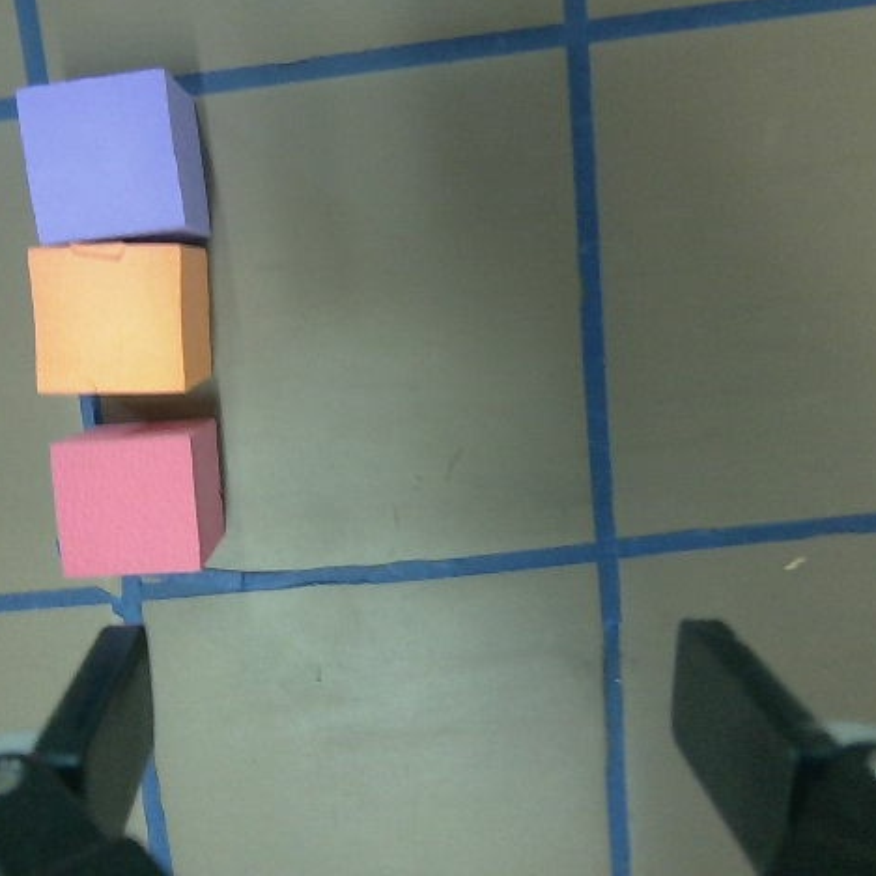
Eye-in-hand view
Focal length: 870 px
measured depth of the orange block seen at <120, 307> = 0.347 m
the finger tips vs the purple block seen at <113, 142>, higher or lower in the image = lower
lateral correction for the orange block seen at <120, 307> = left by 0.107 m
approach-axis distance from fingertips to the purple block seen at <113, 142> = 0.198 m
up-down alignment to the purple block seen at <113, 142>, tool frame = up by 0.108 m
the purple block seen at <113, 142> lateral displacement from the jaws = left by 0.106 m
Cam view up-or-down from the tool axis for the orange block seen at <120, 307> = up
